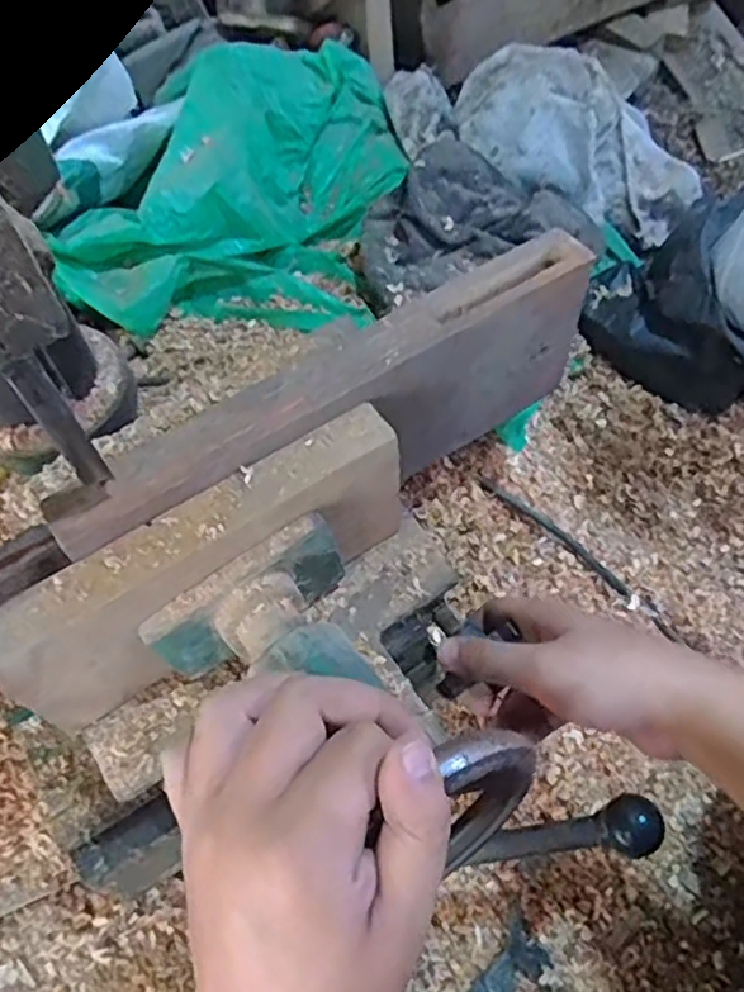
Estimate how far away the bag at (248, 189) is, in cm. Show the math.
Edges: (47, 237), (357, 234)
True size ≈ 26.0 cm
Apparent size = sqrt((357 - 47)^2 + (237 - 234)^2) = 310 px
Focal length ≈ 730 px
Distance from the camera = focal length * true size / apparent size = 730 * 26.0 / 310 = 61.2 cm
